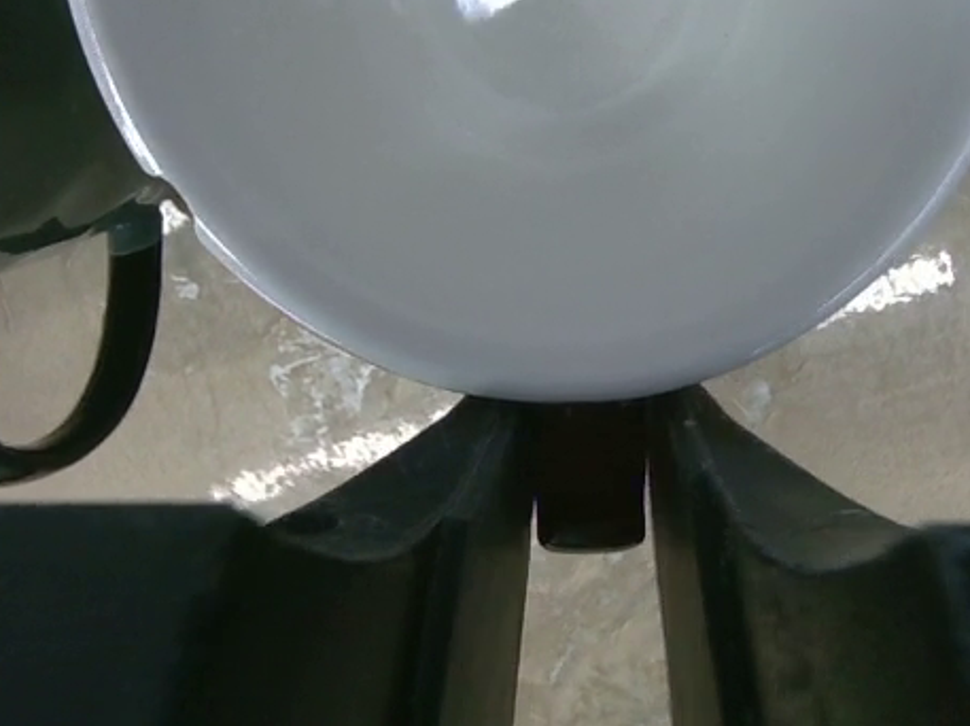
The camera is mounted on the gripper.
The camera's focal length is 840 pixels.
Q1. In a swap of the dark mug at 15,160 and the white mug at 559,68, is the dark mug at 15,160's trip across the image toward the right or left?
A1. Right.

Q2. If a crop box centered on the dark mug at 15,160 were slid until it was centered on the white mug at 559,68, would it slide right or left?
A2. Right.

